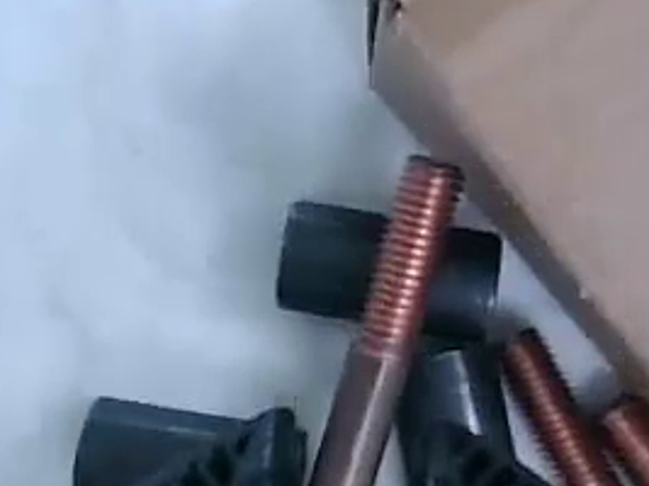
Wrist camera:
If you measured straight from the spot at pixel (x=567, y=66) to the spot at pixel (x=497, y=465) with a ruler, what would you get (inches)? 3.4 inches
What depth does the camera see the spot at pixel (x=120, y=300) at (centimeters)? 19.2 centimeters
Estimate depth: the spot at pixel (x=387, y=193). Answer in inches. 7.6 inches
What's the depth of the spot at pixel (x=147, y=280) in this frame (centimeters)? 19.2 centimeters
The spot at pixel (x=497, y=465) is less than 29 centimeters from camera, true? Yes
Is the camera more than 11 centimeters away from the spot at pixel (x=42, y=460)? Yes
